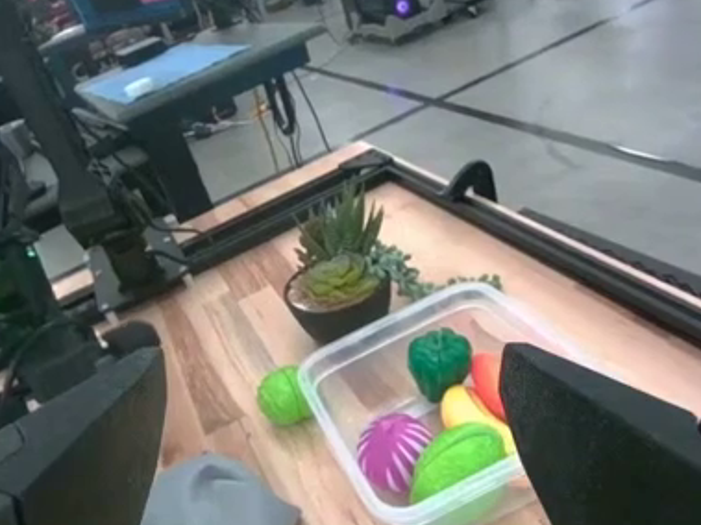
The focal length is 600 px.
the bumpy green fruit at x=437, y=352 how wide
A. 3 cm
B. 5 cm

B

